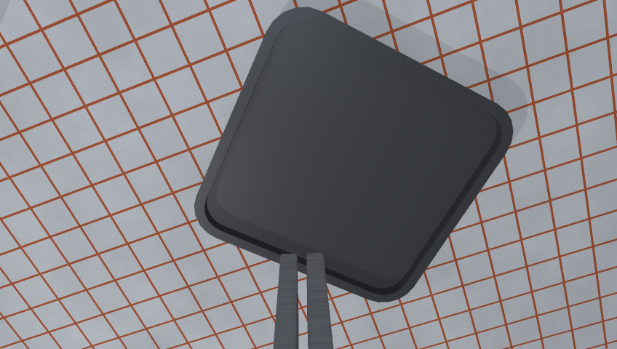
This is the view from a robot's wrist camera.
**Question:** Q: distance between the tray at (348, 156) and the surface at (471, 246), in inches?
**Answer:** 4.3 inches

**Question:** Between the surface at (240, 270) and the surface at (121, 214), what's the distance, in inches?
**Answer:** 3.4 inches

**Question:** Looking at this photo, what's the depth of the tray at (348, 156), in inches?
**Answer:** 9.8 inches

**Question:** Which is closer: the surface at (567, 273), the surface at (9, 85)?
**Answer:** the surface at (9, 85)

